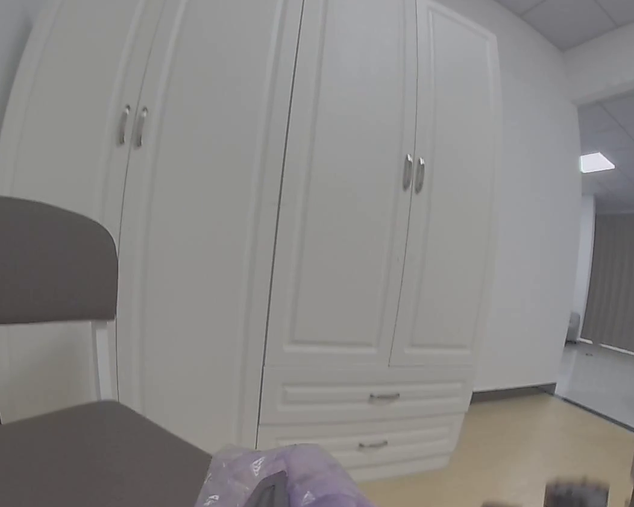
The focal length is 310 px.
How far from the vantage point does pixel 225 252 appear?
784 millimetres

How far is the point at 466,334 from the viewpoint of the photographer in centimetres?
103.2

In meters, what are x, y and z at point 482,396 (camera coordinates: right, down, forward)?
(1.115, 0.893, 1.789)

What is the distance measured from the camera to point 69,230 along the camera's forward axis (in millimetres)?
459

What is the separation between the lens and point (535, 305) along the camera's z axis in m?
1.928

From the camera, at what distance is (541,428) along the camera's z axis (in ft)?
4.659

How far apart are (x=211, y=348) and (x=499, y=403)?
2.001 metres

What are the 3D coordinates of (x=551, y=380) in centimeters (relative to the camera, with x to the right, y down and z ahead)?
(191.0, 91.6, 204.3)

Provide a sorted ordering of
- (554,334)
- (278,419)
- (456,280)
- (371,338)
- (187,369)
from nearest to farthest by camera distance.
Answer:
(187,369) → (278,419) → (371,338) → (456,280) → (554,334)

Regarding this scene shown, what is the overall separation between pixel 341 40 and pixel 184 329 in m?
0.963

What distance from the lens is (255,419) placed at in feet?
2.611

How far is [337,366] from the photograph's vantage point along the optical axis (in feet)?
2.854

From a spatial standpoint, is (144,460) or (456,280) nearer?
(144,460)

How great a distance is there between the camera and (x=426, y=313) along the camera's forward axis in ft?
3.196

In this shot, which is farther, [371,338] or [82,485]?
[371,338]

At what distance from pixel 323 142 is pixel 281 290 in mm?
426

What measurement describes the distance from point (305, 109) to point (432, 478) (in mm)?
1326

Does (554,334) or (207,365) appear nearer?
(207,365)

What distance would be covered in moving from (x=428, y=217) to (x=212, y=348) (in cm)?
75.5

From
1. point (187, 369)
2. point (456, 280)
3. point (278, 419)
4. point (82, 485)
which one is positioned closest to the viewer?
point (82, 485)

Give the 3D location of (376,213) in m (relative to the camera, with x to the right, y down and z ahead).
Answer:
(0.174, -0.118, 0.919)

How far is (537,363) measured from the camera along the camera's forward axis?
1967 mm

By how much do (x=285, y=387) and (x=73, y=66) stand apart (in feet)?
3.577
